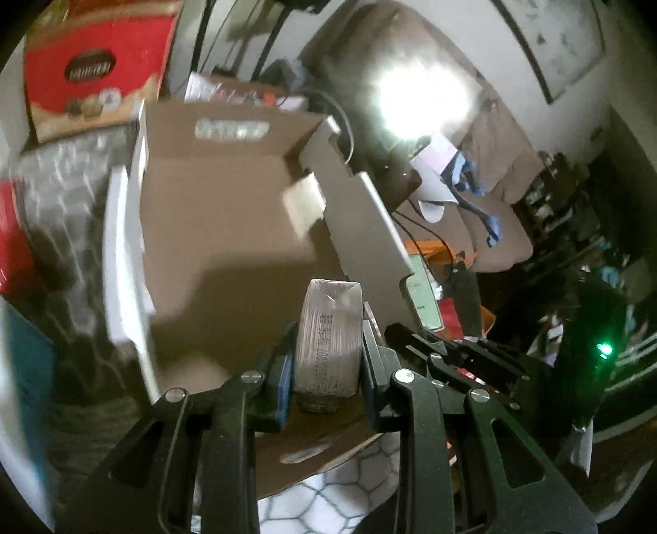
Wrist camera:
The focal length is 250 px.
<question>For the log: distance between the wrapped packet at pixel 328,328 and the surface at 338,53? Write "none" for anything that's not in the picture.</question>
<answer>96.6 centimeters</answer>
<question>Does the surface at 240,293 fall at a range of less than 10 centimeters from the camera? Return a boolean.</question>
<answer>false</answer>
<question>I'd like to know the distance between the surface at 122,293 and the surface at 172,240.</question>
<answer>8.8 centimeters</answer>
